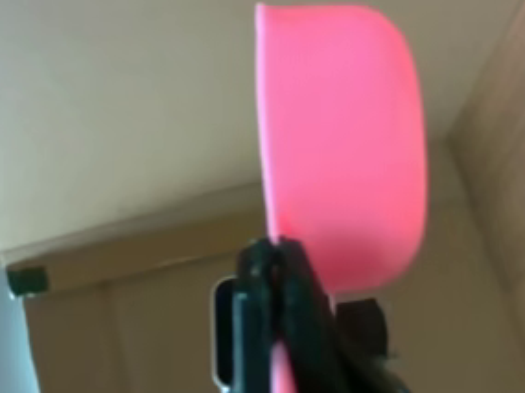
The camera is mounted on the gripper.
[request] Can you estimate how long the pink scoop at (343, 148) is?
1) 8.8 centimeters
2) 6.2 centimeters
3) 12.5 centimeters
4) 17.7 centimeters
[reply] 2)
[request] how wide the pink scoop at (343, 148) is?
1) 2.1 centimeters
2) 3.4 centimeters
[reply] 2)
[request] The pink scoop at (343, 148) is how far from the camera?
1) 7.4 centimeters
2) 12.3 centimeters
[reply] 2)
